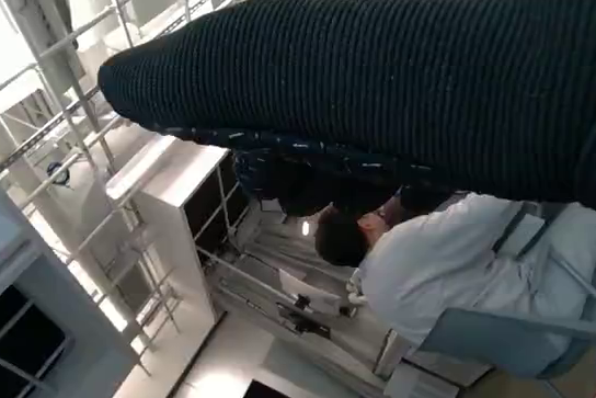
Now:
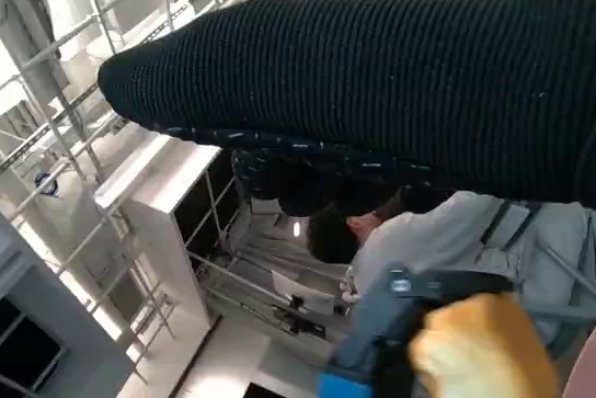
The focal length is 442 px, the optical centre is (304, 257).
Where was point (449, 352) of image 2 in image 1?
moved
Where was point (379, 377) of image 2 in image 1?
moved
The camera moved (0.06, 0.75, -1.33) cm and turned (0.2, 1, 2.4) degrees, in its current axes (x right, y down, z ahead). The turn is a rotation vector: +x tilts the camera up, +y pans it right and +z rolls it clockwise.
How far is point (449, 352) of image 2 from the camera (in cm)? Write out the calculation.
In image 1: it moved, so can't triangulate
Depth ≈ 15.7 cm
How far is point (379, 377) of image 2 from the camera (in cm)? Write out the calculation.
In image 1: it moved, so can't triangulate
Depth ≈ 18.6 cm
